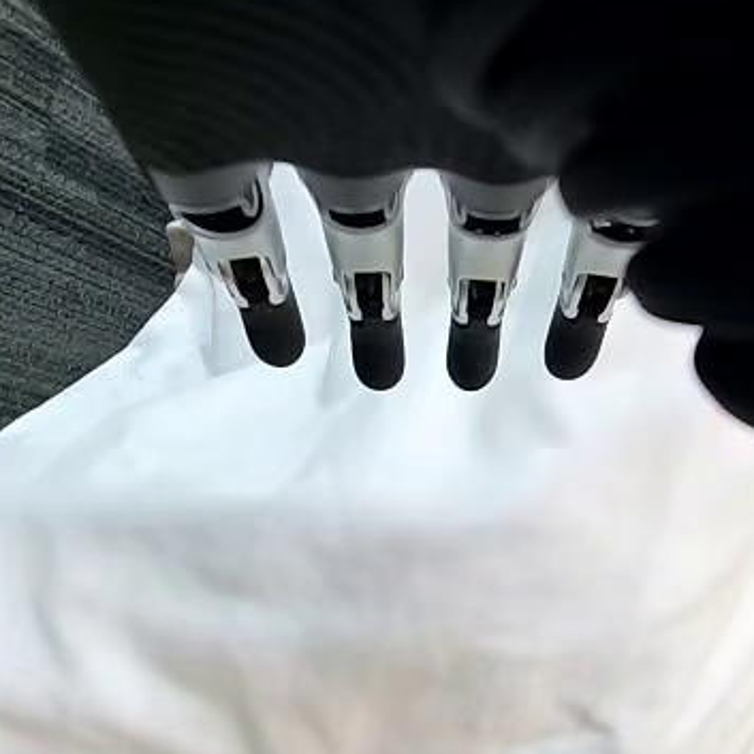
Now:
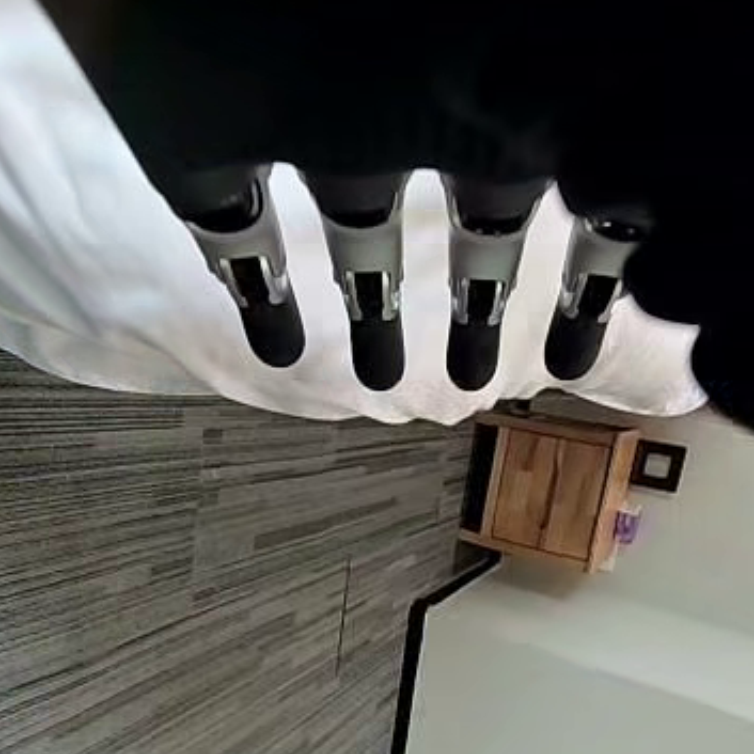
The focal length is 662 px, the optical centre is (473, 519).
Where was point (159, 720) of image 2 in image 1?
out of view
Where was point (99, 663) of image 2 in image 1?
out of view
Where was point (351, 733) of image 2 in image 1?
out of view
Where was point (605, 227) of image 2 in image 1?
on the gripper
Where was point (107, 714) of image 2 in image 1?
out of view
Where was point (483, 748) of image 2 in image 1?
out of view
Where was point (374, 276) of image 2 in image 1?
on the gripper
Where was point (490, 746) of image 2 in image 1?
out of view
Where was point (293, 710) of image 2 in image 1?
out of view
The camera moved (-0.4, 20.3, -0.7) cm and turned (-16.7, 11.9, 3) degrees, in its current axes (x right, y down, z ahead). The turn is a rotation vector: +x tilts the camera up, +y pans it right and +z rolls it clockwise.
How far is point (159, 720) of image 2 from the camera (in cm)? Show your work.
Same point in image 1: out of view, so can't triangulate
Estimated depth ≈ 101.5 cm
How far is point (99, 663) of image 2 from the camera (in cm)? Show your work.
Same point in image 1: out of view, so can't triangulate
Estimated depth ≈ 88.8 cm
